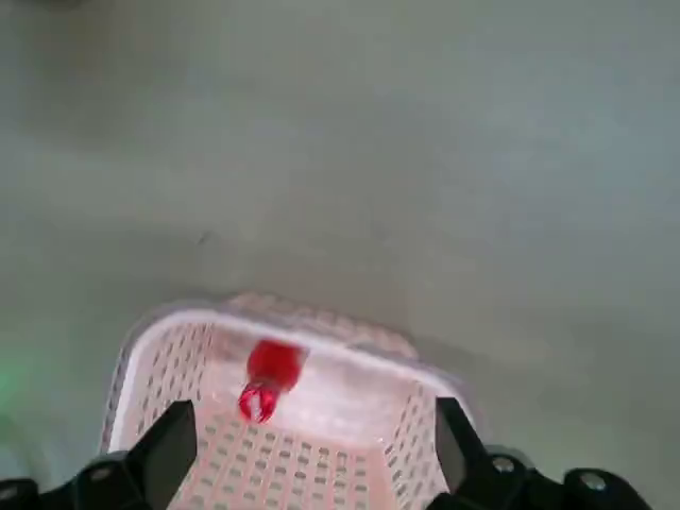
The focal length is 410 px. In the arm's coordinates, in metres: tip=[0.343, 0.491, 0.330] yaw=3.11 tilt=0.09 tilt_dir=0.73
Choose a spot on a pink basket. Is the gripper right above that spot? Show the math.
Pink basket: at (345, 441)
Going straight down, the gripper lands at: (352, 255)
Offset right in the image: about -0.010 m
Offset up in the image: about -0.235 m
Image right, in the arm's axes = (cos(yaw), sin(yaw)) = (cos(3.11), sin(3.11)) = (-1.000, 0.032)
Image up, in the arm's axes = (-sin(yaw), cos(yaw)) = (-0.032, -1.000)
Move = offset right * image right + offset up * image up = -0.010 * (-1.000, 0.032) + (-0.235) * (-0.032, -1.000) = (0.018, 0.235) m
Goal = tip + move = (0.343, 0.491) + (0.018, 0.235) = (0.361, 0.726) m
Length of the move = sqrt(0.018^2 + 0.235^2) = 0.236 m
Lined up (within 0.02 m)? 0.236 >= 0.02, so no
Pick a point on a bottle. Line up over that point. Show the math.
Bottle: at (274, 361)
Going straight down, the gripper lands at: (352, 255)
Offset right in the image: about -0.076 m
Offset up in the image: about -0.095 m
Image right, in the arm's axes = (cos(yaw), sin(yaw)) = (cos(3.11), sin(3.11)) = (-1.000, 0.032)
Image up, in the arm's axes = (-sin(yaw), cos(yaw)) = (-0.032, -1.000)
Move = offset right * image right + offset up * image up = -0.076 * (-1.000, 0.032) + (-0.095) * (-0.032, -1.000) = (0.079, 0.093) m
Goal = tip + move = (0.343, 0.491) + (0.079, 0.093) = (0.422, 0.584) m
Length of the move = sqrt(0.079^2 + 0.093^2) = 0.122 m
Lined up already (within 0.02 m)? 0.122 >= 0.02, so no
